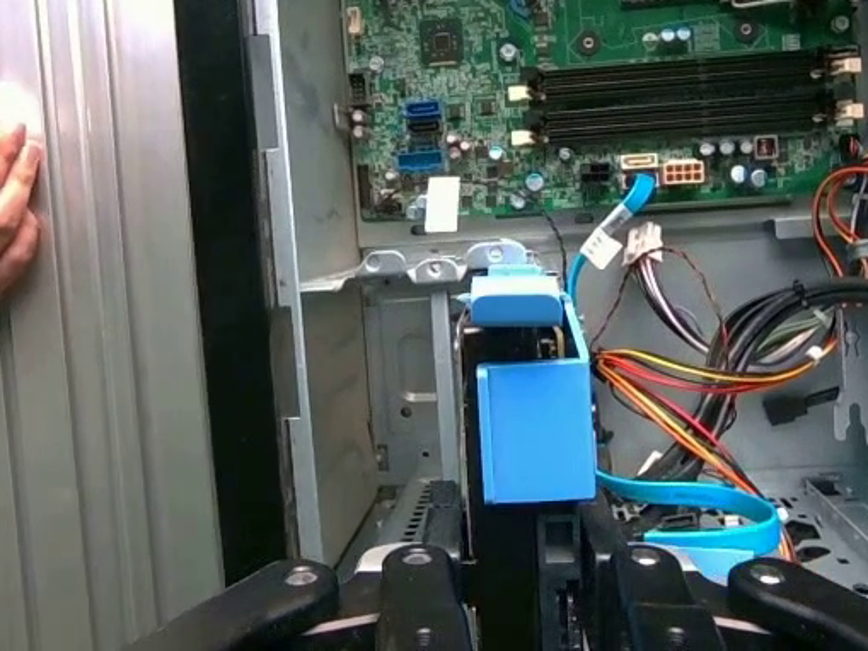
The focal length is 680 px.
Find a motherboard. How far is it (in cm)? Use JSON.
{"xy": [584, 12], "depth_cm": 32.7}
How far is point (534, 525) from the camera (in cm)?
13.1
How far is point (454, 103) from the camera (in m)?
0.33
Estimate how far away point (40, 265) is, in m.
0.38
